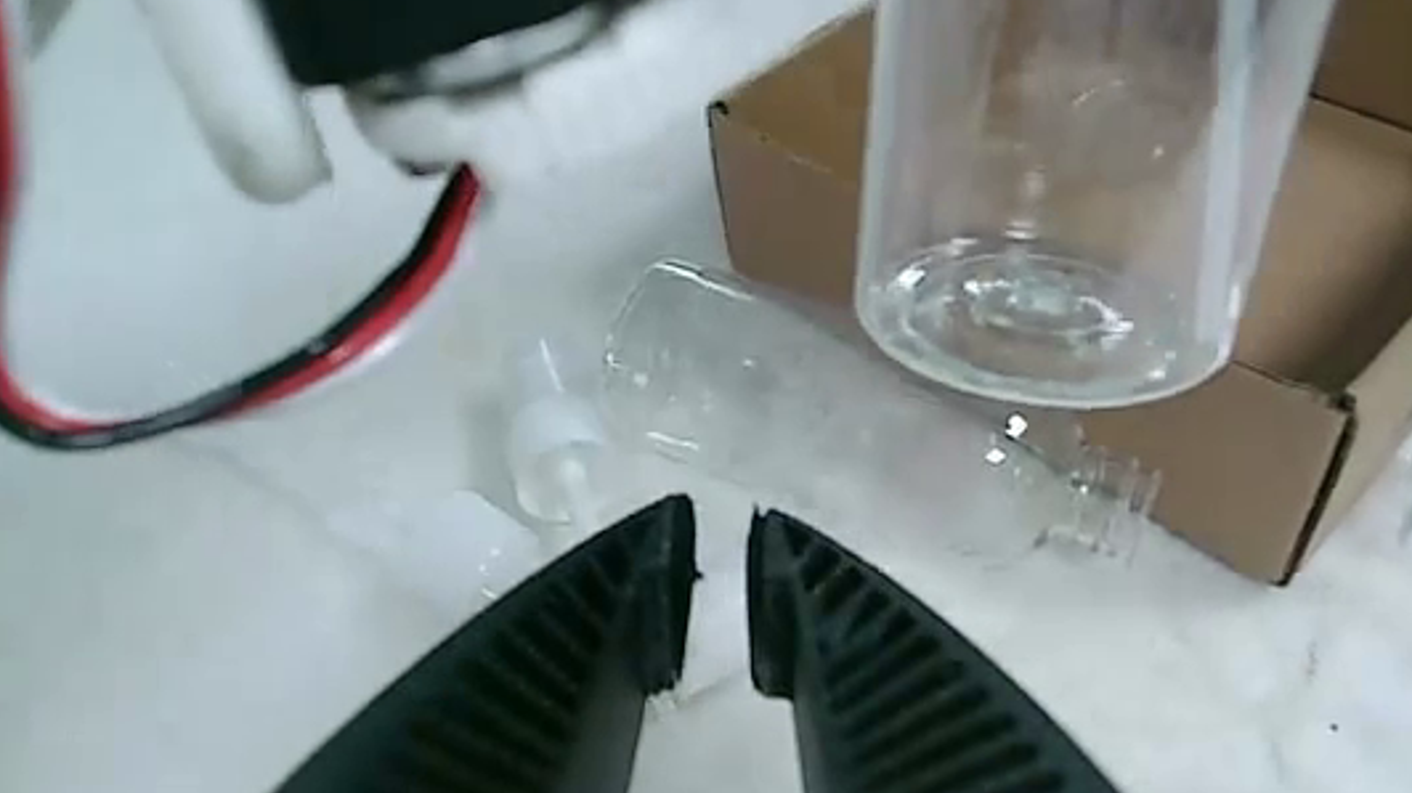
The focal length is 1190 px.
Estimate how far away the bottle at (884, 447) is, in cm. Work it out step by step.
True span ≈ 14.2 cm
Edge pixels: (611, 332), (1131, 552)
Apparent span = √((1131 - 611)² + (552 - 332)²) = 565 px
Depth = focal length · true span / apparent span = 1190 · 14.2 / 565 = 29.9 cm
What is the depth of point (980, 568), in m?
0.255
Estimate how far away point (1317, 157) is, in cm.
35.0
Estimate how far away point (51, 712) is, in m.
0.252
